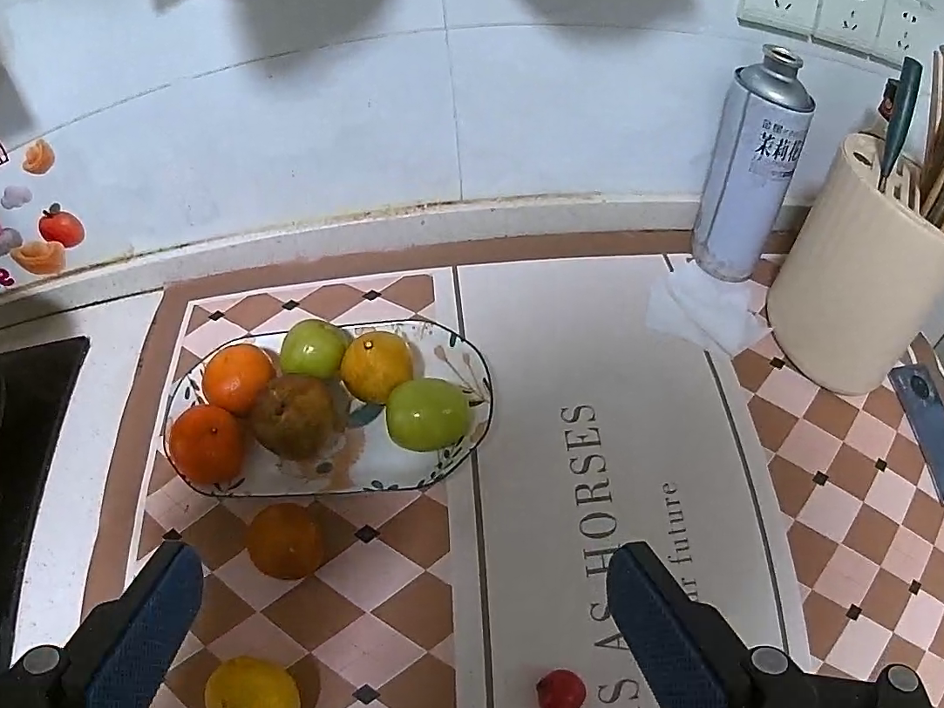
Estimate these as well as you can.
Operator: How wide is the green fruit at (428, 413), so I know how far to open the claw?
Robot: ~5.9 cm
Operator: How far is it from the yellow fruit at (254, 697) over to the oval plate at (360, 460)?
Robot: ~19.7 cm
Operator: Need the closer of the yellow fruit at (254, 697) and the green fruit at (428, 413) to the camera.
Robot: the yellow fruit
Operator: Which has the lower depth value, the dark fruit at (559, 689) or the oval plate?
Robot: the dark fruit
